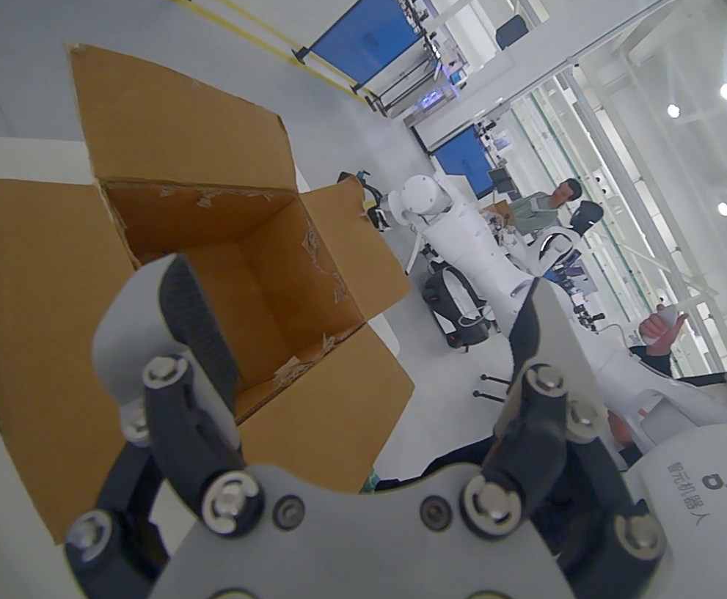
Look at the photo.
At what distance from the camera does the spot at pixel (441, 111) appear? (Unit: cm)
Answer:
620.2 cm
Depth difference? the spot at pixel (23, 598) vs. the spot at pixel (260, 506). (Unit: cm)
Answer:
17.6 cm
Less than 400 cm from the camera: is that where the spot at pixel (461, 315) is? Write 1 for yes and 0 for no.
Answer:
1
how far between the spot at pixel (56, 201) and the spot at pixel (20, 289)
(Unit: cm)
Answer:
8.3 cm
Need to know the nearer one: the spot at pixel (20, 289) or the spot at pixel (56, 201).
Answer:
the spot at pixel (20, 289)
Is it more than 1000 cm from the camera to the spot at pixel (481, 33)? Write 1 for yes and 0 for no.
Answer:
0
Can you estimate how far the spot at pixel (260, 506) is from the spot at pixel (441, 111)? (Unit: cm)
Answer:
720.3 cm
